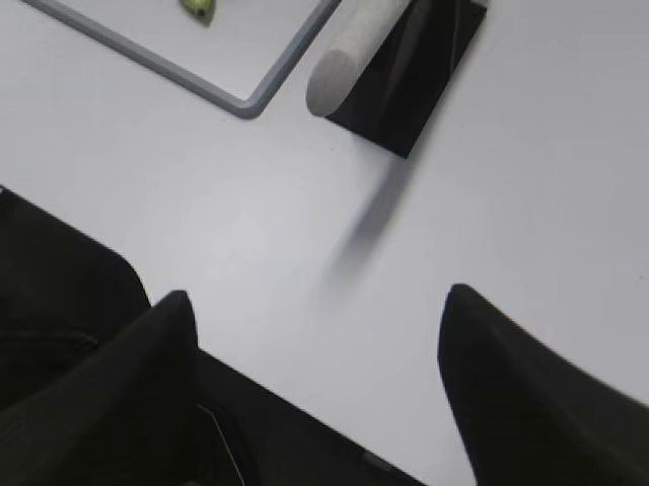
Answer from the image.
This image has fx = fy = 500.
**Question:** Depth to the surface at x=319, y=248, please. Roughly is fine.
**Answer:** 13 inches.

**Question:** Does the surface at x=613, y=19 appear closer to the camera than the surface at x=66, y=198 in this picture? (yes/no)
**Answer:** No.

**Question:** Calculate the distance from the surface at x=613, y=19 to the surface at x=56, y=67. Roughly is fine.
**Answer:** 17 inches.

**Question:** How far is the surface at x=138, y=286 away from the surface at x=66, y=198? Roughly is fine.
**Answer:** 3 inches.

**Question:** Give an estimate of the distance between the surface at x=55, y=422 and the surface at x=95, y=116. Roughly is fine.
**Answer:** 13 inches.

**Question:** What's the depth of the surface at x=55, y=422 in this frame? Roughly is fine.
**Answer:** 3 inches.

